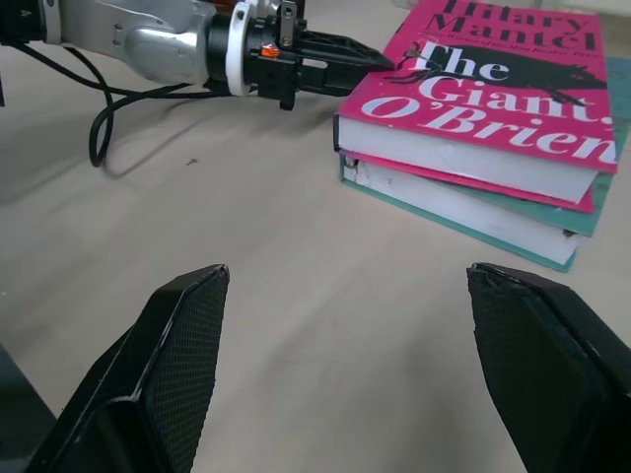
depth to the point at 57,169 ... 33.3 cm.
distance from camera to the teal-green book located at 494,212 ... 24.0 cm.
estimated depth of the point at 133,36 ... 27.4 cm.
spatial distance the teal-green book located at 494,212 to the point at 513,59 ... 13.8 cm.
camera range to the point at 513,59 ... 29.3 cm.
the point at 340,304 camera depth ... 22.5 cm.
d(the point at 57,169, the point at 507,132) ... 35.2 cm.
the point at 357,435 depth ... 17.5 cm.
